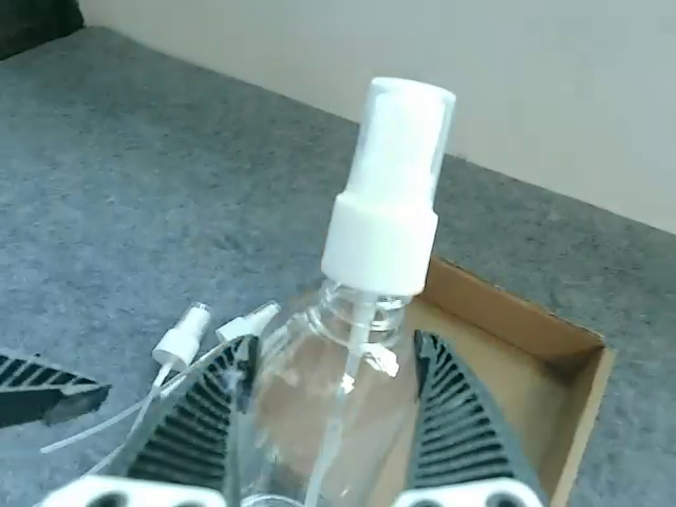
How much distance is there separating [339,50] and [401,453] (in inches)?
14.13

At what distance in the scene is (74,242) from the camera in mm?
365

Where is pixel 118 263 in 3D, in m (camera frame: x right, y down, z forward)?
(-0.170, 0.007, 0.352)

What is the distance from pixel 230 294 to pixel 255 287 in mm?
17

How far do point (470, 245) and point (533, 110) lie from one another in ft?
0.407

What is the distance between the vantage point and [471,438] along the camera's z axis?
0.088 metres

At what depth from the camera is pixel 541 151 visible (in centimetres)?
40.4

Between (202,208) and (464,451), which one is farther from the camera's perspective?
(202,208)

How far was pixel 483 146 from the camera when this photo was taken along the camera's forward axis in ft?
1.411

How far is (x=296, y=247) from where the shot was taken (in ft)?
1.201

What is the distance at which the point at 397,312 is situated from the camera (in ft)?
0.350

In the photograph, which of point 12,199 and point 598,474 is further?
point 12,199

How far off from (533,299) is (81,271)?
324 millimetres

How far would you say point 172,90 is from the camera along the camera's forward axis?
520 millimetres

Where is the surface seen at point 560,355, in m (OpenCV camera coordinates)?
(0.127, 0.061, 0.289)

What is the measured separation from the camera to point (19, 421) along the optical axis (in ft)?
0.448
